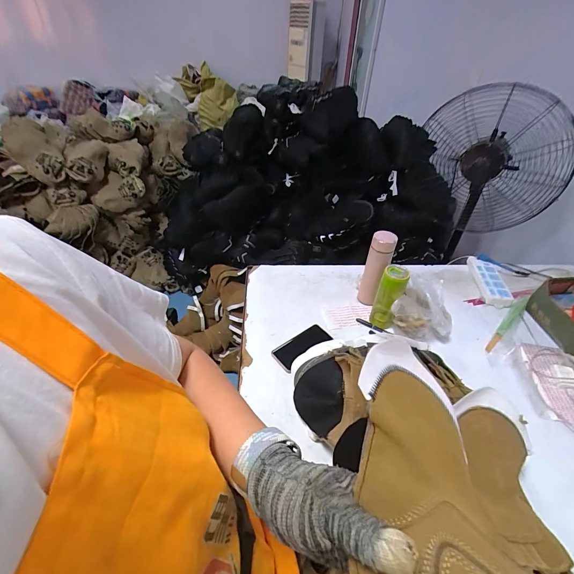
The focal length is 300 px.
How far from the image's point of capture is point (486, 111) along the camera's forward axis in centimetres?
118.9

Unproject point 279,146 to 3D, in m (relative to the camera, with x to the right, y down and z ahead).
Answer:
(-0.047, -0.907, 1.939)

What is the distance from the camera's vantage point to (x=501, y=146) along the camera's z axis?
1.156 meters

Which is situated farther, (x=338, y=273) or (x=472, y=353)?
(x=338, y=273)

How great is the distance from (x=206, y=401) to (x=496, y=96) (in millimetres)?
1386

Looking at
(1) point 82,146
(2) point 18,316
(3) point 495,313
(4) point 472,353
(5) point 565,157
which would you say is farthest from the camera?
(1) point 82,146

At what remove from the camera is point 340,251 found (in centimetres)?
185.7

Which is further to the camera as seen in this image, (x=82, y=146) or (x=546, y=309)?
(x=82, y=146)

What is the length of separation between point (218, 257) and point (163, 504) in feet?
5.857

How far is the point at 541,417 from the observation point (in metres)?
0.700

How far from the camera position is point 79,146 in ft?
6.066

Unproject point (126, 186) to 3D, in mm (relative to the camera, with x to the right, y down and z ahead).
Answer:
(-1011, -632, 1900)

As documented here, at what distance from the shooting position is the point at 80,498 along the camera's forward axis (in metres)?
0.166

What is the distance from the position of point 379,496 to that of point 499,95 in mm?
1376

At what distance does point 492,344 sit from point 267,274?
0.710m

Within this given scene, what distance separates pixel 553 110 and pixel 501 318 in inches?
29.72

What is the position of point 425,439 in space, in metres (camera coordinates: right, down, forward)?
(0.118, 0.130, 0.257)

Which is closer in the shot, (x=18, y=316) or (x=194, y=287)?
(x=18, y=316)

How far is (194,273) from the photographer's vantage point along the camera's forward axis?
2033 millimetres

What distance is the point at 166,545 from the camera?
20.2cm

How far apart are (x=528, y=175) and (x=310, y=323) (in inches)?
42.04

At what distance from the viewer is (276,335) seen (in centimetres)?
83.4

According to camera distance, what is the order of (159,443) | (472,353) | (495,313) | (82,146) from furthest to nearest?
(82,146), (495,313), (472,353), (159,443)
